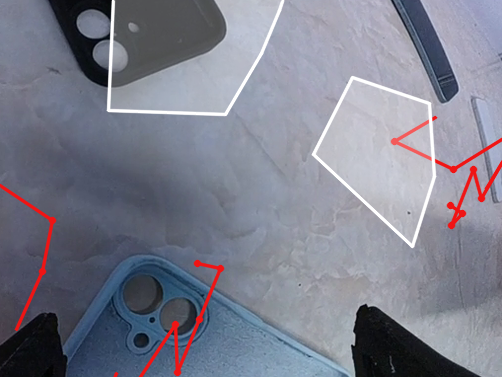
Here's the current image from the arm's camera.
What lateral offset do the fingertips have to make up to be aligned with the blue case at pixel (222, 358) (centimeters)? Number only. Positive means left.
-0.7

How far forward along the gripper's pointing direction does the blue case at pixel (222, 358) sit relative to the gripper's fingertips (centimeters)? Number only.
2.3

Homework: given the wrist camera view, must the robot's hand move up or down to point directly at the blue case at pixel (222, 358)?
down

